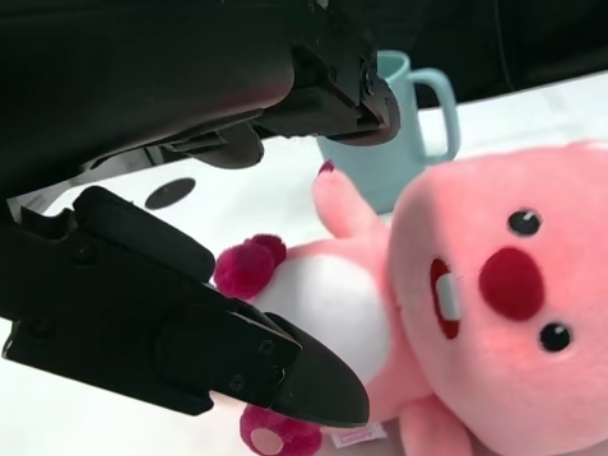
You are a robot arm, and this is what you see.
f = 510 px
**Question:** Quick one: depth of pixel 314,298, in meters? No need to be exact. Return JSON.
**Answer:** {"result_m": 0.19}

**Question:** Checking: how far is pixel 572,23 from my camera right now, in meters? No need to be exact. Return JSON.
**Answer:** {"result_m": 0.71}

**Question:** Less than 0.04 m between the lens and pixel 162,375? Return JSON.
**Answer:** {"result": false}

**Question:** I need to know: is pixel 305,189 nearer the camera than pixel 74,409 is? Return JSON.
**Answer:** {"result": false}

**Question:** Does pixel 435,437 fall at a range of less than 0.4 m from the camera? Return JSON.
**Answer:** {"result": true}

